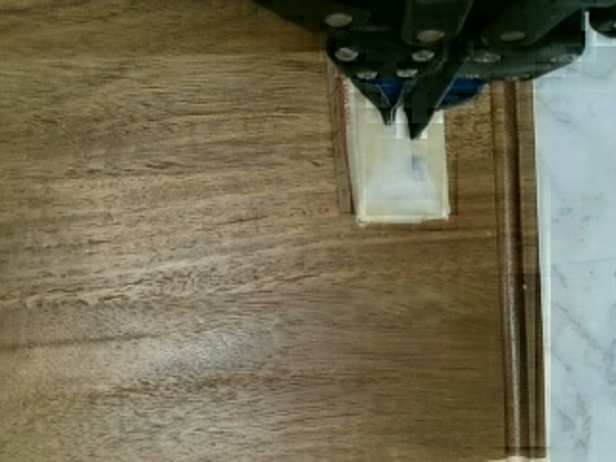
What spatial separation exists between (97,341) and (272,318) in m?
0.061

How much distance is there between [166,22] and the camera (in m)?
0.202

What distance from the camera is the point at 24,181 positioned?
0.657 feet

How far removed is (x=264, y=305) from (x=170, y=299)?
3.3cm

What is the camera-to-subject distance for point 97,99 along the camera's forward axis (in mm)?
201

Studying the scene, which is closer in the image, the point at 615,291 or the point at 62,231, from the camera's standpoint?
the point at 62,231

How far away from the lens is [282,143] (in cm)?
20.9

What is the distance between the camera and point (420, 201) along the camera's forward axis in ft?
0.602

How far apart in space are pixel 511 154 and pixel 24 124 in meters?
0.170

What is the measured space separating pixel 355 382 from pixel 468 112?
0.105 metres

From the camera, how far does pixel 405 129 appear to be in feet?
0.595

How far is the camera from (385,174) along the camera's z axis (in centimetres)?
18.2

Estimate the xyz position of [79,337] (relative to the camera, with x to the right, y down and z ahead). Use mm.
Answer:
(-79, 37, 205)

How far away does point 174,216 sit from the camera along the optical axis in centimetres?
20.6

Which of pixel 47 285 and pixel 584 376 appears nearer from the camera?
pixel 47 285

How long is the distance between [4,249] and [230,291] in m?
0.078

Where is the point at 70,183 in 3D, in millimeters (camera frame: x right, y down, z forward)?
(-82, -16, 202)

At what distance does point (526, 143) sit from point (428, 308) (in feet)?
0.226

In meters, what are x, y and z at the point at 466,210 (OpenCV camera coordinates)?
(0.057, -0.007, 0.217)

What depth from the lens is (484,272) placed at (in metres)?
0.219

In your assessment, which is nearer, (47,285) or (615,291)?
(47,285)
